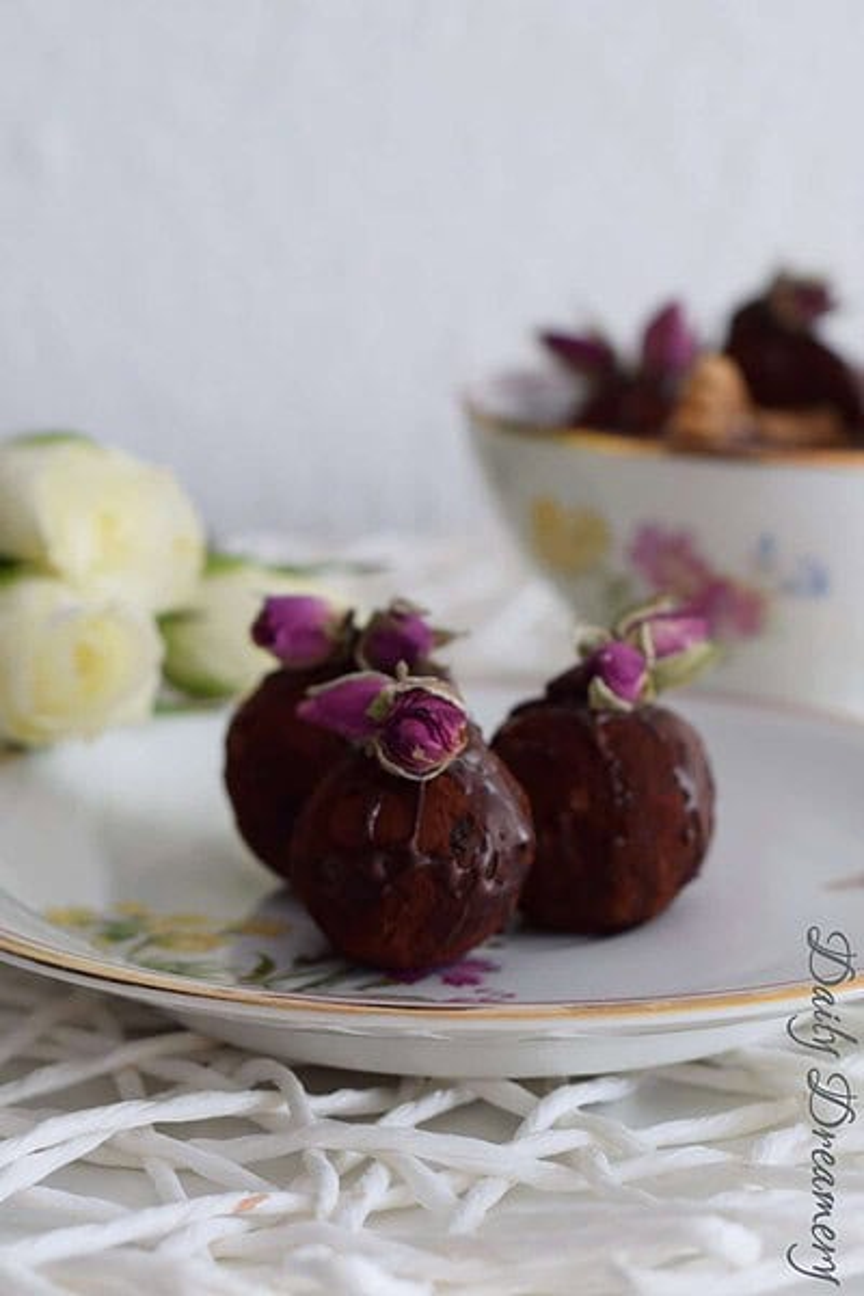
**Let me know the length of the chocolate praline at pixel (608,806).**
At full length, the chocolate praline at pixel (608,806) measures close to 3.4 centimeters.

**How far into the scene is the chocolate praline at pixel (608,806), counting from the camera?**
The chocolate praline at pixel (608,806) has a depth from the camera of 39.7 centimeters.

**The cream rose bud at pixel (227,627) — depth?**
The camera depth at the cream rose bud at pixel (227,627) is 48.8 centimeters.

